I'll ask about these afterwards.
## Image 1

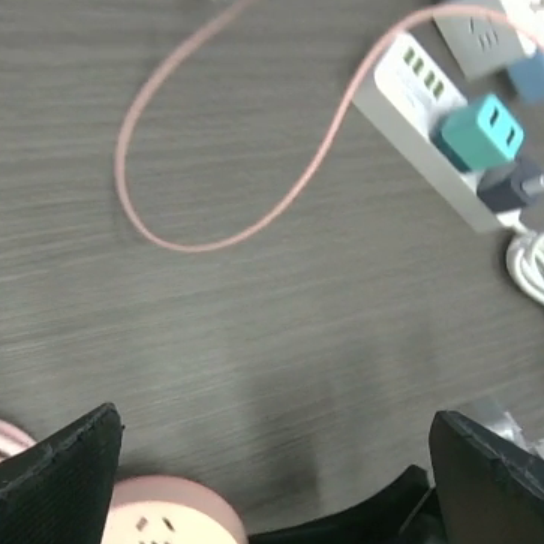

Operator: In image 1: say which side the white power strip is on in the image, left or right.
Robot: right
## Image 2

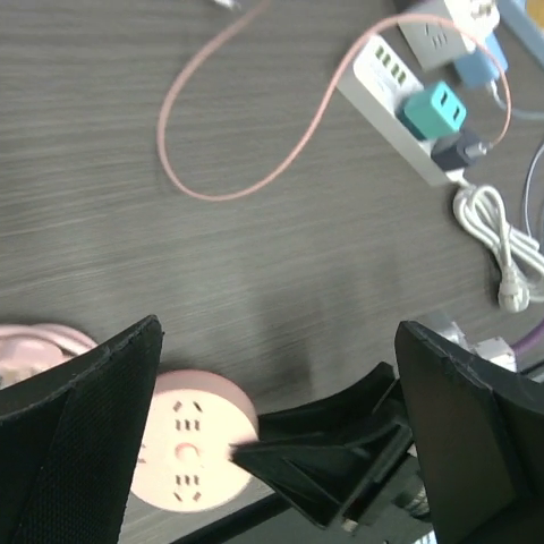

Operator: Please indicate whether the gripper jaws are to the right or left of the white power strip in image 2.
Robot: left
